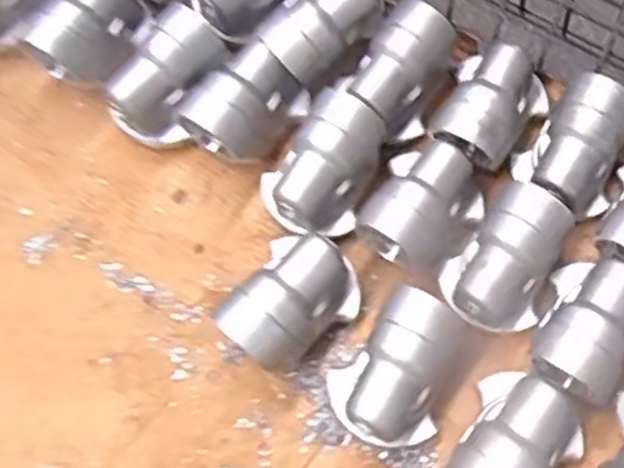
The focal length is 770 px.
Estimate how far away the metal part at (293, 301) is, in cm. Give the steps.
Edge pixels: (339, 248), (238, 349)
True size ~ 12.7 cm
Apparent size = sqrt((339 - 238)**2 + (349 - 248)**2) = 143 px
Distance from the camera = focal length * true size / apparent size = 770 * 12.7 / 143 = 68.4 cm
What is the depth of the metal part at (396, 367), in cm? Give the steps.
Edge pixels: (456, 313), (355, 437)
True size ~ 13.7 cm
Apparent size = sqrt((456 - 355)**2 + (437 - 313)**2) = 160 px
Distance from the camera = focal length * true size / apparent size = 770 * 13.7 / 160 = 65.9 cm
